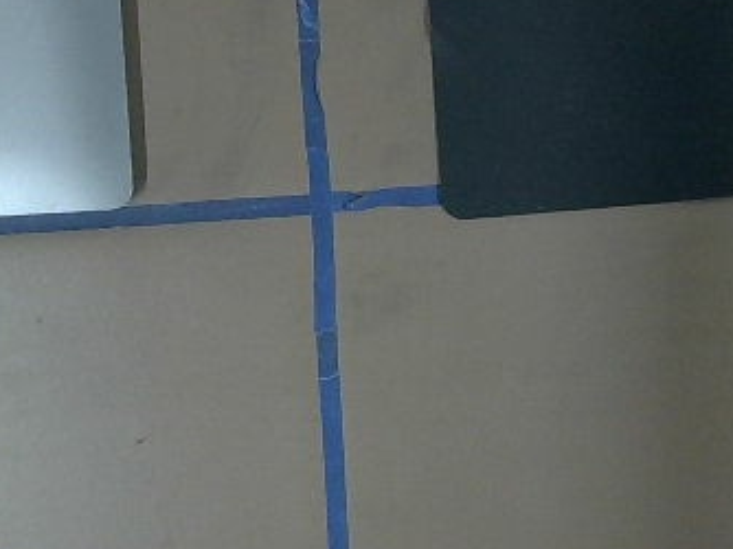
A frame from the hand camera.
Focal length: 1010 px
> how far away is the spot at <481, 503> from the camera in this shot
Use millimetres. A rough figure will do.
519 millimeters
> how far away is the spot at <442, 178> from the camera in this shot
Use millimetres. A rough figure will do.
491 millimeters
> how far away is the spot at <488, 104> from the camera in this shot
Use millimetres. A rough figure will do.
488 millimeters
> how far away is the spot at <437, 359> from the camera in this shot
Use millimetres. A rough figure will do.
505 millimeters
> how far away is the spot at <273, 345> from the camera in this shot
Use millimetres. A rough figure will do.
493 millimeters
